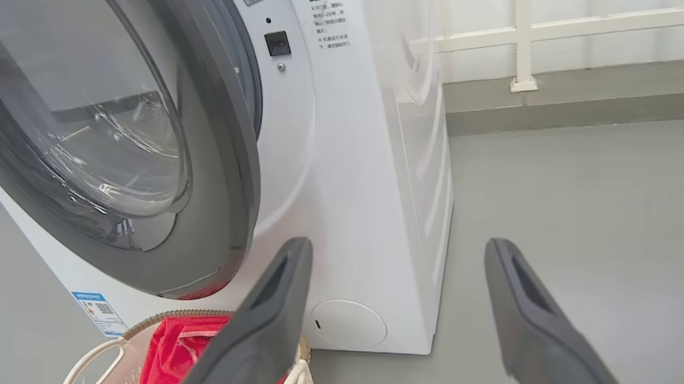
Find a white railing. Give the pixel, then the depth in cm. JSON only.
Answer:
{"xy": [658, 18], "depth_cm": 112.0}

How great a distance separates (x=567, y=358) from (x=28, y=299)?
1.310 m

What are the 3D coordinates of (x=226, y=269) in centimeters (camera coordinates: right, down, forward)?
(-12.5, 8.4, 48.0)

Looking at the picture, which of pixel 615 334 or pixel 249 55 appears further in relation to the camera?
pixel 615 334

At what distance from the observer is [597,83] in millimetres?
1230

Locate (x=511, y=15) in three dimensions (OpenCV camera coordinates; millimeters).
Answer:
(495, -522, 1262)

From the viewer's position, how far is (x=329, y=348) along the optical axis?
67.7cm

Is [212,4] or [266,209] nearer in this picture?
[212,4]

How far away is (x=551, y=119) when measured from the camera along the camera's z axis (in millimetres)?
1200

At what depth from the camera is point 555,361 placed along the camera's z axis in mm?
69

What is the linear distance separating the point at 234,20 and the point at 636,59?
52.47 inches

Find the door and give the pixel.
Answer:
(72, 91)

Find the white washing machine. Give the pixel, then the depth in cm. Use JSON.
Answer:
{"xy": [367, 153], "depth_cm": 46.7}

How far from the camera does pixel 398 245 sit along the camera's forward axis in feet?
1.713

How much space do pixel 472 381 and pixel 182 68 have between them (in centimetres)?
53.8

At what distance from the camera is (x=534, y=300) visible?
86 mm

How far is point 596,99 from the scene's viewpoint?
1.138m

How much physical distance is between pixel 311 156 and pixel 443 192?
0.393 metres

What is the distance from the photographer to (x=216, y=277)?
498mm

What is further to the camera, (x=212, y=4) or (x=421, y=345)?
(x=421, y=345)
